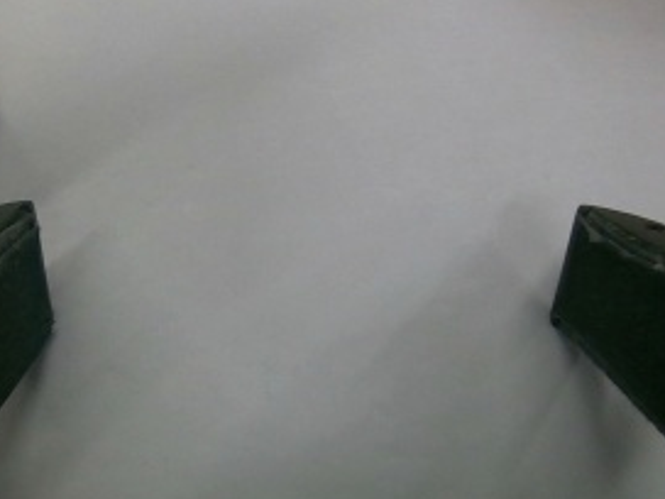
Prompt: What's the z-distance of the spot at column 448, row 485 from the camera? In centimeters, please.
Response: 9.1

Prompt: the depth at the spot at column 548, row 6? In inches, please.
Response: 5.4

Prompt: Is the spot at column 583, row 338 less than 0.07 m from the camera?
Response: no

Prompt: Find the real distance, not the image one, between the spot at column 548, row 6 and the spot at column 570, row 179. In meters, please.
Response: 0.050

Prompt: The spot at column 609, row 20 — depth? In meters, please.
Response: 0.138

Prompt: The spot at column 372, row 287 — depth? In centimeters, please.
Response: 10.2

